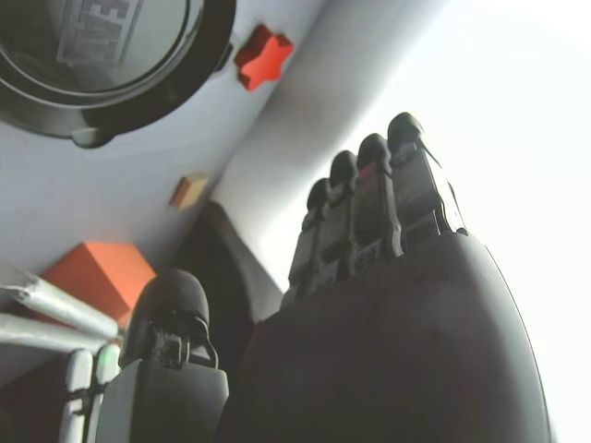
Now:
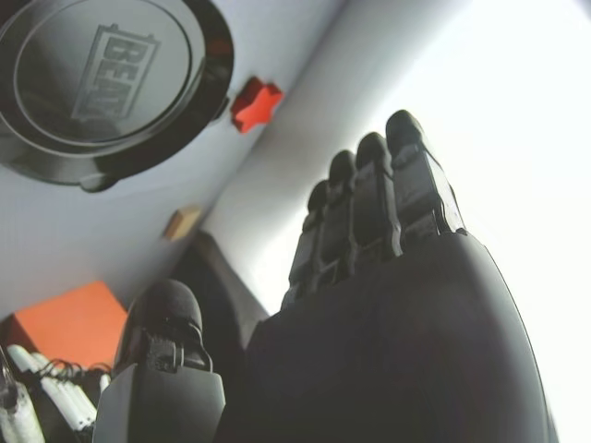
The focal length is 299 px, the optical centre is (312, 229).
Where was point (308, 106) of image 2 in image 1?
[322, 62]
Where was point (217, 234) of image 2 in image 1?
[227, 205]
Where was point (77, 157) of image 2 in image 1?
[66, 107]
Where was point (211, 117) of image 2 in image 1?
[213, 68]
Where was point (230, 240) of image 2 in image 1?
[240, 211]
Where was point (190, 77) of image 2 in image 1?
[188, 19]
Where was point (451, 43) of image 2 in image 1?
out of view
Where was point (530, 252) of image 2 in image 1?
[561, 229]
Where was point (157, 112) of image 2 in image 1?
[153, 60]
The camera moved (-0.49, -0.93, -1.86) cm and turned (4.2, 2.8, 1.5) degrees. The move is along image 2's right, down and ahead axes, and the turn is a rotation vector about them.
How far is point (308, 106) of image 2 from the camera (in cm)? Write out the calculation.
Match in image 1: (322, 62)
Lens distortion: small
Without the rotation = (322, 62) rotated by (-4.2, -2.8, -1.5) degrees = (303, 90)
Shift in y = 90 − 106 = -16 px
Pixels from centre = 90 − 229 = -139 px
Depth = (focal length × move down − pixels from centre × move ahead) / shift = (299 × (-0.93) − (-139) × (-1.86)) / (-16) = (-278.07 − 258.54) / (-16) = -536.61 / (-16) = 33.5 cm
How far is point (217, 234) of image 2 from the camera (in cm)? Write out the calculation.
Match in image 1: (227, 205)
Lens distortion: small
Without the rotation = (227, 205) rotated by (-4.2, -2.8, -1.5) degrees = (211, 229)
Shift in x = 211 − 217 = -6 px, too small to triangulate
Depth ≈ 45.8 cm
